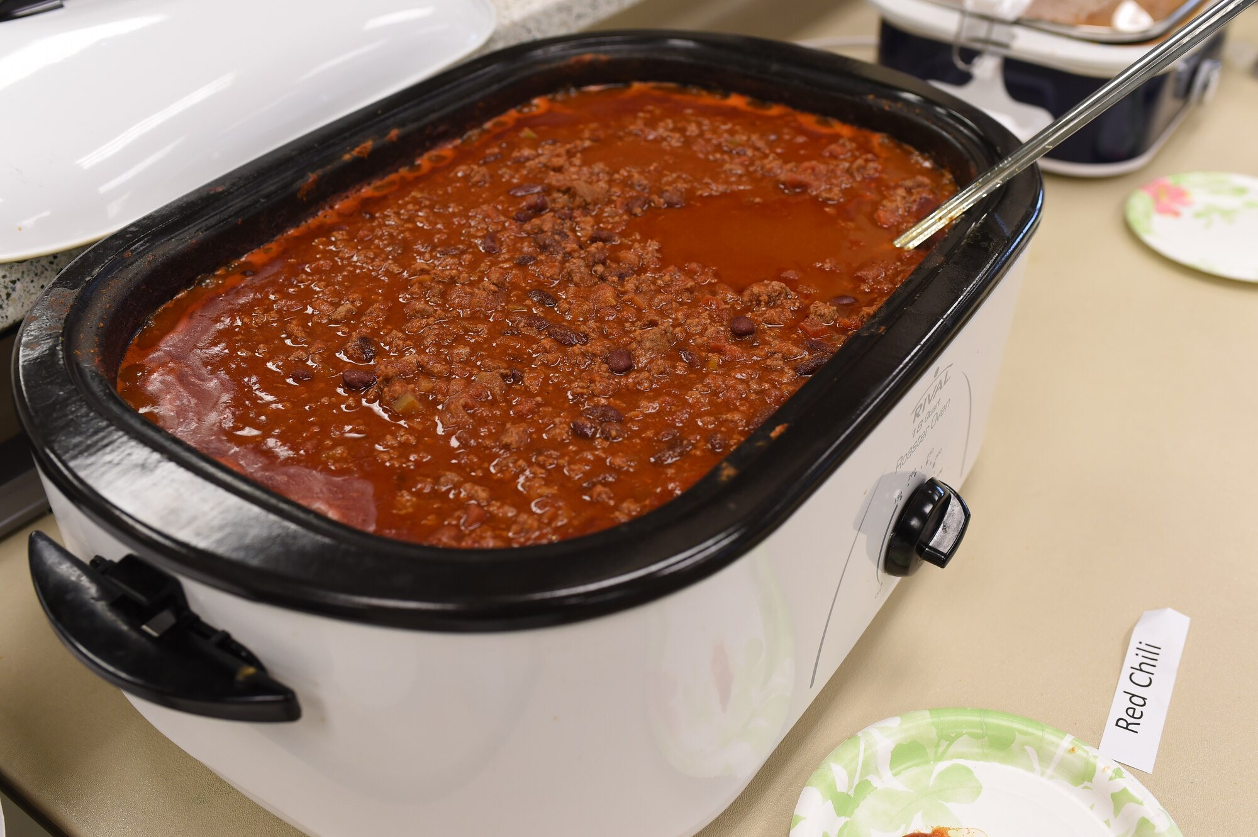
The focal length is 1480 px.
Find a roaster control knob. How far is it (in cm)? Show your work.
Pixel: (927, 528)
Endpoints: (894, 575), (952, 490)
Apparent size = sqrt((952 - 894)^2 + (575 - 490)^2) = 103 px
Actual size: about 4.5 cm
Distance from the camera = focal length * actual size / apparent size = 1480 * 4.5 / 103 = 64.7 cm
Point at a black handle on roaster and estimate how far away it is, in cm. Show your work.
Pixel: (151, 637)
Endpoints: (30, 562), (292, 720)
Apparent size = sqrt((292 - 30)^2 + (720 - 562)^2) = 306 px
Actual size: about 11.2 cm
Distance from the camera = focal length * actual size / apparent size = 1480 * 11.2 / 306 = 54.2 cm
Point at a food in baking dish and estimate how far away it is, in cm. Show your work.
Pixel: (539, 315)
Endpoints: (156, 422), (948, 190)
Apparent size = sqrt((948 - 156)^2 + (422 - 190)^2) = 825 px
Actual size: about 39.8 cm
Distance from the camera = focal length * actual size / apparent size = 1480 * 39.8 / 825 = 71.4 cm
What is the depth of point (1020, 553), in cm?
79.9
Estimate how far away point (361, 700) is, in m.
0.54
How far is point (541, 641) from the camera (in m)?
0.52
